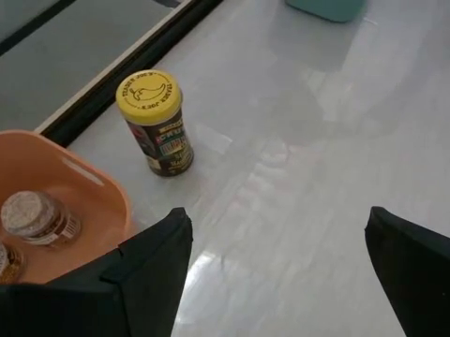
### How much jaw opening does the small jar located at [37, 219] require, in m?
~0.041 m.

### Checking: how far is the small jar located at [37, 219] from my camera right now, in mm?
~238 mm.

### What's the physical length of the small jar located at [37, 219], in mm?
~62 mm.

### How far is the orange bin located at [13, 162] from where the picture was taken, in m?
~0.260 m.

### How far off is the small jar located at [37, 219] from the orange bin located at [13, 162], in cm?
~6.3 cm.

